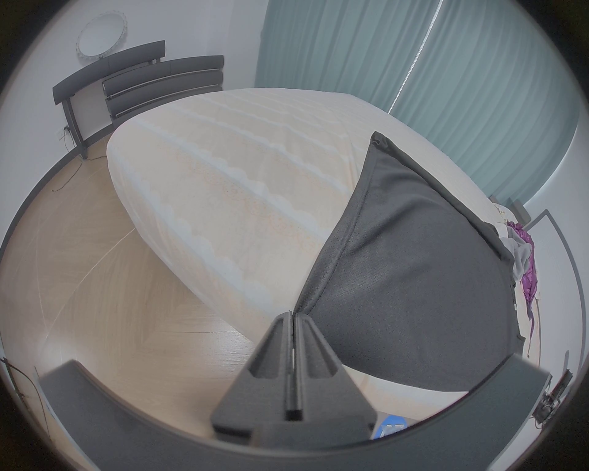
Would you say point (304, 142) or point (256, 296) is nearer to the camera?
point (256, 296)

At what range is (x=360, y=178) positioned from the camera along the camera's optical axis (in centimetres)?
20.0

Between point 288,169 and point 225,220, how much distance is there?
9.6 cm

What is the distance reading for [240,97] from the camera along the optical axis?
0.312 m

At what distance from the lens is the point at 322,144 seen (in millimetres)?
236

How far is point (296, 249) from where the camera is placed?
0.127 metres

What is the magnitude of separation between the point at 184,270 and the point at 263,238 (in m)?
0.086

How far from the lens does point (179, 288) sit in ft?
1.427

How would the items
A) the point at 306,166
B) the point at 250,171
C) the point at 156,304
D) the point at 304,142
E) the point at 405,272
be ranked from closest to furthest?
the point at 405,272
the point at 250,171
the point at 306,166
the point at 304,142
the point at 156,304

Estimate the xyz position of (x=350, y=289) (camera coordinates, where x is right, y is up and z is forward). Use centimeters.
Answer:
(4.3, -4.1, 11.3)

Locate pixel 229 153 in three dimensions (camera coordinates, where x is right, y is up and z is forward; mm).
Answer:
(-78, 98, 169)

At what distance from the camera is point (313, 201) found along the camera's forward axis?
160 mm

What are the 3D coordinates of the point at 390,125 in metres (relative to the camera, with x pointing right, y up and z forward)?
(0.428, 0.490, 0.552)

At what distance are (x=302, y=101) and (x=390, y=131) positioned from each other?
34.5 cm

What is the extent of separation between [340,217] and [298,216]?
0.045 m

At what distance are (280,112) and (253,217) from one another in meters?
0.292

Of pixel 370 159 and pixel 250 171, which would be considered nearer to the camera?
pixel 250 171

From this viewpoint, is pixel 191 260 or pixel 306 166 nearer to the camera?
pixel 191 260

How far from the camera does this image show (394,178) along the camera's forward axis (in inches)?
8.38

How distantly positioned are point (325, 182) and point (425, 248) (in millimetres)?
141

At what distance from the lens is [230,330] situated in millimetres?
416

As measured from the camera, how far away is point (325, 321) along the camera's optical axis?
0.339 ft

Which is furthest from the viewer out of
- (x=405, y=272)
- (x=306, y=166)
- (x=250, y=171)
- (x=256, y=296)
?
(x=306, y=166)
